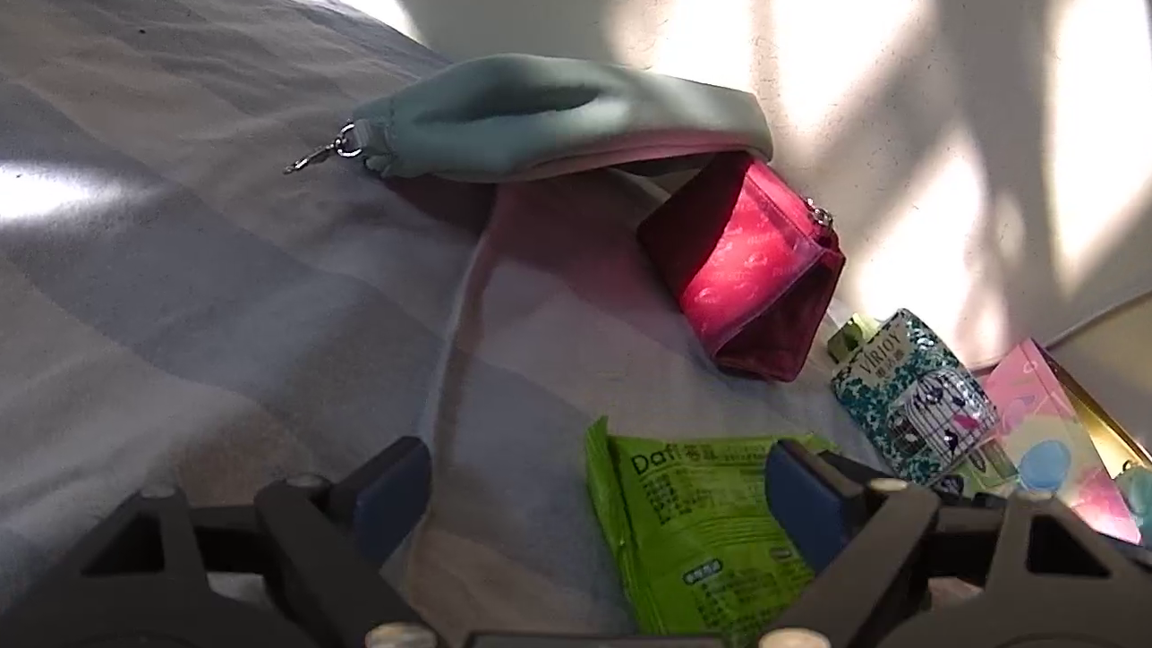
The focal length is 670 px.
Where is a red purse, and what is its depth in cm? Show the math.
Position in the image: (749, 258)
Edges: (690, 325), (819, 208)
Apparent size = sqrt((819 - 690)^2 + (325 - 208)^2) = 174 px
Actual size: about 7.4 cm
Depth = focal length * actual size / apparent size = 670 * 7.4 / 174 = 28.5 cm
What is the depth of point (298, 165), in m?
0.221
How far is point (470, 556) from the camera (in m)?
0.149
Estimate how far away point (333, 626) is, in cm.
6.2
